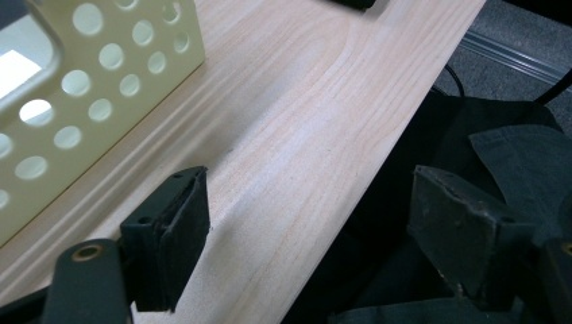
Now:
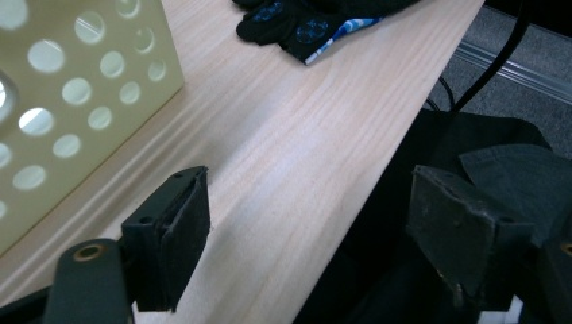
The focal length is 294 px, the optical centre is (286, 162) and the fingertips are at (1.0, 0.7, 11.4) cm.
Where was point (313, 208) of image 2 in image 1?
[322, 186]
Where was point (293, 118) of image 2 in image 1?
[310, 91]
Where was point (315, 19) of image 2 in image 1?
out of view
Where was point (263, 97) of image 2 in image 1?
[281, 72]
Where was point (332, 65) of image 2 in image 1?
[347, 43]
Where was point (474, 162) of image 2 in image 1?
[483, 142]
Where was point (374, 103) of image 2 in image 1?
[388, 78]
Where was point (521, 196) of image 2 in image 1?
[531, 174]
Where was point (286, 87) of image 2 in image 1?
[303, 63]
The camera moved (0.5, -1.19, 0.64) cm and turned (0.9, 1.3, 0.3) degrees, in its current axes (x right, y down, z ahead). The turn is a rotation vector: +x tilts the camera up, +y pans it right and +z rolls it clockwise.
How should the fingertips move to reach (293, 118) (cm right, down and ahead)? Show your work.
In image 1: (310, 91)
Lens distortion: small
Corrected for the turn = (310, 91) rotated by (-0.9, -1.3, -0.3) degrees = (303, 96)
Disparity in y = 96 - 118 = -22 px
Pixels from centre = 96 - 162 = -66 px
Depth = (focal length * move down - pixels from centre * move ahead) / disparity = (294 * (-1.19) - (-66) * 0.64) / (-22) = (-349.86 - (-42.24)) / (-22) = -307.62 / (-22) = 14.0 cm
Right of the camera = (x - centre x) * depth / focal length = (293 - 286) * 14.0 / 294 = 0.3 cm
Down from the camera = (y - centre y) * depth / focal length = (118 - 162) * 14.0 / 294 = -2.1 cm
Offset = (right, down, depth) - fingertips = (0.3, -2.1, 14.0) - (1.0, 0.7, 11.4) = (-0.7, -2.8, 2.6) cm
Is that point where the fingertips would close? no
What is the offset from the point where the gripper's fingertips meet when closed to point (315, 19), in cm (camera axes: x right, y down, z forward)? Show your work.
In image 1: out of view, so can't triangulate
Depth by eye ~ 15.8 cm
Right of the camera = (x - centre x) * depth / focal length = (315 - 286) * 15.8 / 294 = 1.6 cm
Down from the camera = (y - centre y) * depth / focal length = (19 - 162) * 15.8 / 294 = -7.7 cm
Offset = (right, down, depth) - fingertips = (1.6, -7.7, 15.8) - (1.0, 0.7, 11.4) = (0.6, -8.4, 4.4) cm
Is that point where the fingertips would close? no
